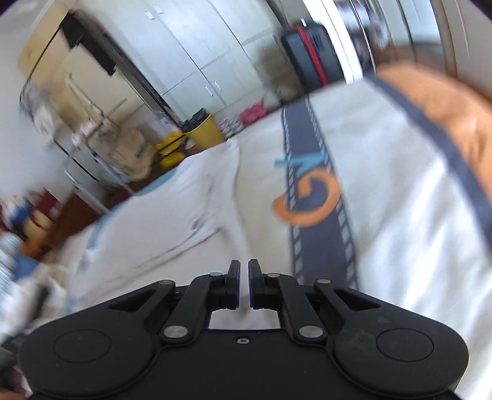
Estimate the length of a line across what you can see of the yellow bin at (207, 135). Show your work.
True span ≈ 19.1 cm
Edge pixels: (196, 144), (218, 127)
Span in the image = sqrt((218 - 196)^2 + (144 - 127)^2) = 28 px
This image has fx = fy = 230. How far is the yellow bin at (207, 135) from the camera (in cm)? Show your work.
Distance from the camera = focal length * true span / span in the image = 230 * 19.1 / 28 = 156.9 cm
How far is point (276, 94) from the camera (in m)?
1.522
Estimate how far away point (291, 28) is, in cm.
72.6
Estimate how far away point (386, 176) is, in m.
0.204
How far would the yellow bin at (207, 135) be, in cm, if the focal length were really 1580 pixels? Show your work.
Distance from the camera = focal length * true span / span in the image = 1580 * 19.1 / 28 = 1077.8 cm
